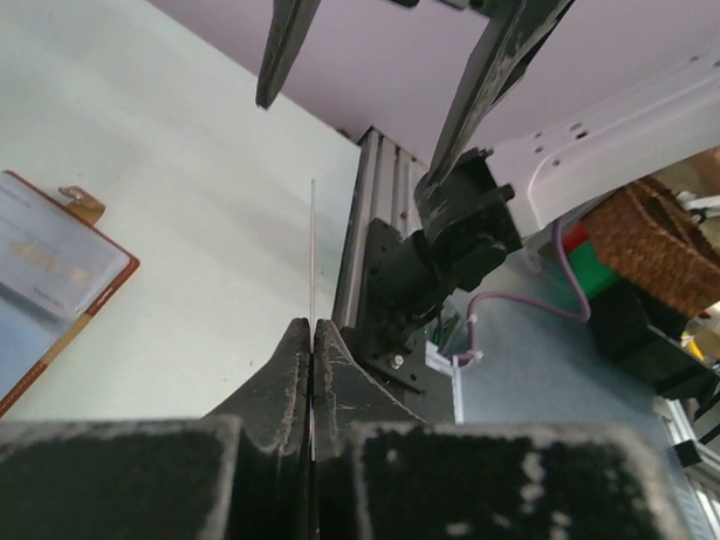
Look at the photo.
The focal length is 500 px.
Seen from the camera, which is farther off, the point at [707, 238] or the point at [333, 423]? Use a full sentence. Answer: Out of the point at [707, 238] and the point at [333, 423], the one further from the camera is the point at [707, 238].
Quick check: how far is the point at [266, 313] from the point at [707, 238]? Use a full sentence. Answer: The vector from the point at [266, 313] to the point at [707, 238] has a length of 71.5 cm.
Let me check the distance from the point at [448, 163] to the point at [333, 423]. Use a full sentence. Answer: The actual distance between the point at [448, 163] and the point at [333, 423] is close to 12.1 cm.
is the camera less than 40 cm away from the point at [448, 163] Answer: yes
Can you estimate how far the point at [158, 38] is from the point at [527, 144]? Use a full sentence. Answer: The real-world distance between the point at [527, 144] and the point at [158, 38] is approximately 39.5 cm.
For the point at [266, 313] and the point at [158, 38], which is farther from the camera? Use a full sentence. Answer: Between the point at [266, 313] and the point at [158, 38], the one lying at greater depth is the point at [158, 38].
